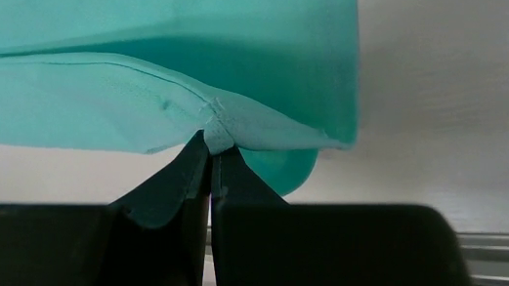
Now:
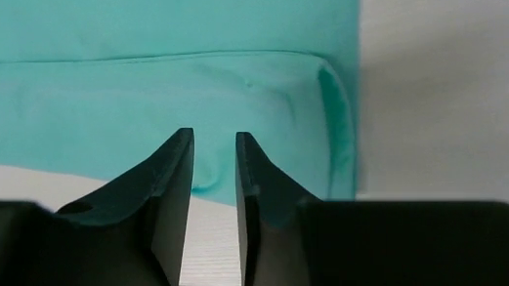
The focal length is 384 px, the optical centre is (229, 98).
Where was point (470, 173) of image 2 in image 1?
[474, 69]
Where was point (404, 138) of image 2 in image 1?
[382, 23]
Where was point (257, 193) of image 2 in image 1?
on the gripper
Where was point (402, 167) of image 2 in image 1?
[379, 66]
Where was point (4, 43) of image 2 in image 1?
out of view
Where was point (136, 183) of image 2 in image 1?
on the gripper
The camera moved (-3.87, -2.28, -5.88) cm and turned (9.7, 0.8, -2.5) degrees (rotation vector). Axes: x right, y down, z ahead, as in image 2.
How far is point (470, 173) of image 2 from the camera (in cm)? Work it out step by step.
Match in image 1: (474, 69)
Lens distortion: small
Corrected for the turn = (474, 69) rotated by (-9.7, -0.8, 2.5) degrees = (467, 145)
Shift in y = 145 − 173 = -28 px
Pixels from centre = 145 − 98 = 47 px
Depth = (focal length × move down − pixels from centre × move ahead) / shift = (384 × (-2.28) − 47 × (-5.88)) / (-28) = (-875.52 − (-276.36)) / (-28) = -599.16 / (-28) = 21.4 cm
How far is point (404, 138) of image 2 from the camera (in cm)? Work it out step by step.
Match in image 1: (382, 23)
Lens distortion: small
Corrected for the turn = (382, 23) rotated by (-9.7, -0.8, 2.5) degrees = (375, 96)
Shift in y = 96 − 138 = -42 px
Pixels from centre = 96 − 98 = -2 px
Depth = (focal length × move down − pixels from centre × move ahead) / shift = (384 × (-2.28) − (-2) × (-5.88)) / (-42) = (-875.52 − 11.76) / (-42) = -887.28 / (-42) = 21.1 cm
